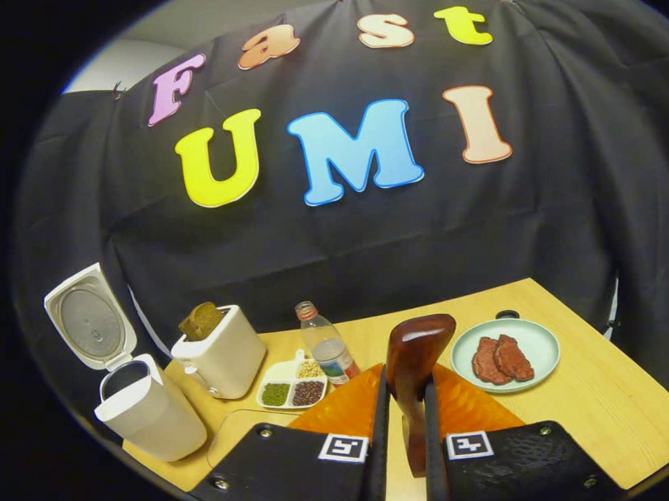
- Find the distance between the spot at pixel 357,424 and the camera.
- It's 7.6cm away.
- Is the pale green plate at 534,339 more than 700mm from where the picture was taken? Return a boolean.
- False
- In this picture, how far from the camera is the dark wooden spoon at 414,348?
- It's about 8.5cm away.
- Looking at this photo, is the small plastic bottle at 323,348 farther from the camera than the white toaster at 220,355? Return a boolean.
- False
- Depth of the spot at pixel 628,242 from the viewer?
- 39.9cm.
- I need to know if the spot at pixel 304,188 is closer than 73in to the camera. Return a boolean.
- True
